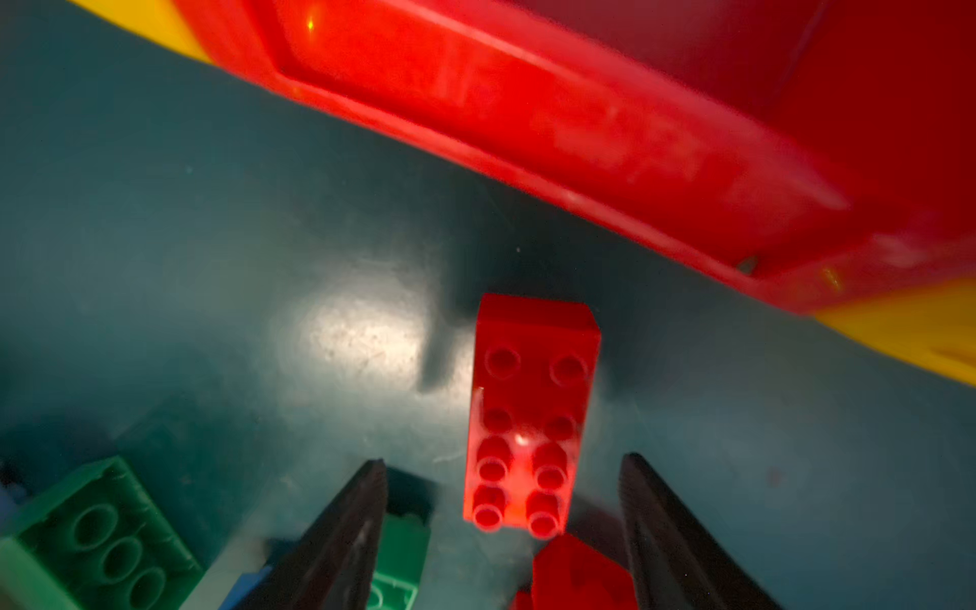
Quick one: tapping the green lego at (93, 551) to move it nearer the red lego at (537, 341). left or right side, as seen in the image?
Left.
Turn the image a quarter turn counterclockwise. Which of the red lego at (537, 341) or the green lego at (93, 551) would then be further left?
The red lego.
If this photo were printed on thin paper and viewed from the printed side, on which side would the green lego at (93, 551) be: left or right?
Left.
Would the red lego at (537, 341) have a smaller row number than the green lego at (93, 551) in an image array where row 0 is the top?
Yes.
